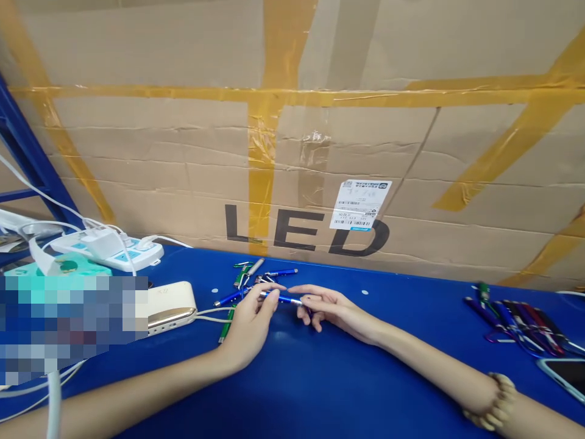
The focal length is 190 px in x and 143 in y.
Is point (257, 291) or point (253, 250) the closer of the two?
point (257, 291)

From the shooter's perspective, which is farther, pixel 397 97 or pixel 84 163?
pixel 84 163

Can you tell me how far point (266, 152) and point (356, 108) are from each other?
14.5cm

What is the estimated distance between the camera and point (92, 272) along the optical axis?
0.933 feet

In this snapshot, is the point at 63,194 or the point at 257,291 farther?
the point at 63,194

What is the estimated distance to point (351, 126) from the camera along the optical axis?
0.29m

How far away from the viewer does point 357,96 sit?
0.887ft

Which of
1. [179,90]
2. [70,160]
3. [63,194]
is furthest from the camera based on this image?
[63,194]

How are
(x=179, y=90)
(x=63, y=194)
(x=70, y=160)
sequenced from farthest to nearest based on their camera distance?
(x=63, y=194) → (x=70, y=160) → (x=179, y=90)

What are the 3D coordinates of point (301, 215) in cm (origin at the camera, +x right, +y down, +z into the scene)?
(1.5, -1.2, 38.5)

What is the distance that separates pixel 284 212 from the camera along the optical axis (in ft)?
1.27

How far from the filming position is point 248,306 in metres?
0.24

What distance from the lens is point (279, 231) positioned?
41.3 cm

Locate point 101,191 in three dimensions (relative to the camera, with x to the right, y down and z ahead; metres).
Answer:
(-0.423, -0.082, 0.371)

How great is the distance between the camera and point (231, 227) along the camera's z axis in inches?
16.42

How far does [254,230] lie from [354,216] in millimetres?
206

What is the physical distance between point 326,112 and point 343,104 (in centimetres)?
2.4

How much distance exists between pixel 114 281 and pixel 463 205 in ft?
1.95

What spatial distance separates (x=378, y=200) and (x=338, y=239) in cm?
12.8

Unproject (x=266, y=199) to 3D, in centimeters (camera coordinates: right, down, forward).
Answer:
(-5.1, -5.2, 36.7)

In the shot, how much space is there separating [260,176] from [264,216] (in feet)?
0.35

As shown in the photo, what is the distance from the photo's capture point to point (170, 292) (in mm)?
281

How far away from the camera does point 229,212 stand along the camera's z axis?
0.39 meters
